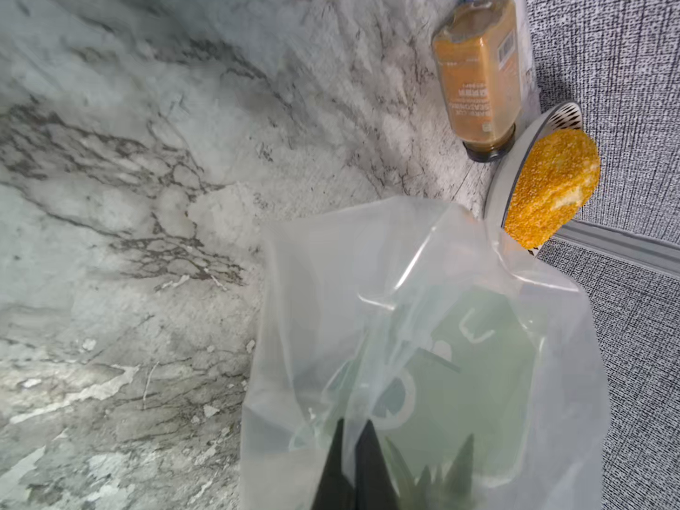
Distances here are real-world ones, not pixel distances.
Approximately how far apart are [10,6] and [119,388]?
0.152m

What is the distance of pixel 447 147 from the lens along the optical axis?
276 mm

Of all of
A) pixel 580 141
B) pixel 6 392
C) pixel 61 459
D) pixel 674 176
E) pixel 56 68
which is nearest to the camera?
pixel 56 68

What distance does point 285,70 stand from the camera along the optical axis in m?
0.159

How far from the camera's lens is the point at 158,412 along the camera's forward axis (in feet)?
0.600

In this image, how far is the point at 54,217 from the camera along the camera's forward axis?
0.404ft

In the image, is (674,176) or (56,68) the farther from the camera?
(674,176)

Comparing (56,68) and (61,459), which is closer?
(56,68)

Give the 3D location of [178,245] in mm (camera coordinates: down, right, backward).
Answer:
(-4, -80, -157)

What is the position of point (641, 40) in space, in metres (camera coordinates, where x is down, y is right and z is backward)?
(-0.197, 0.296, -0.299)

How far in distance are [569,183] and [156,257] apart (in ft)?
1.258

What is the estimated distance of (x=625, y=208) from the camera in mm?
522

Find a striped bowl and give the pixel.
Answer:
[556, 117]

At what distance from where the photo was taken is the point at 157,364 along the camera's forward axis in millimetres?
172

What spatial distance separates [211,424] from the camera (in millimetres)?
211

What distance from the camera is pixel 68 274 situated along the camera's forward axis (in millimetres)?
132

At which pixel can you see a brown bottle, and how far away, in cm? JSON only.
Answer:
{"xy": [480, 69], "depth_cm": 21.0}

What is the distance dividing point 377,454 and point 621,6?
0.418 metres

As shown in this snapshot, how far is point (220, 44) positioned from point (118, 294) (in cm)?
11.6
